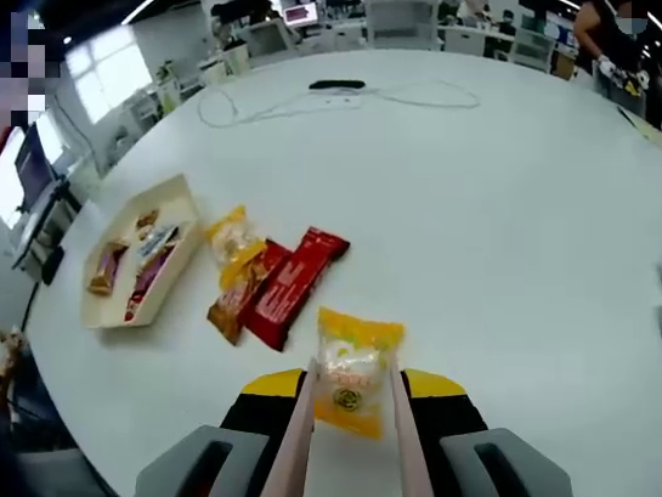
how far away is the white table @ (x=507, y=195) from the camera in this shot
~20.3 cm.
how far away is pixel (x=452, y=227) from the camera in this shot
~19.3 cm.
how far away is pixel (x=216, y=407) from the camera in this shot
~14.0 cm.
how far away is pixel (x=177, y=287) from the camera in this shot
~20.9 cm.
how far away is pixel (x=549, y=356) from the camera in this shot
~11.4 cm.
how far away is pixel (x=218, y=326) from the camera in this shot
~17.3 cm.
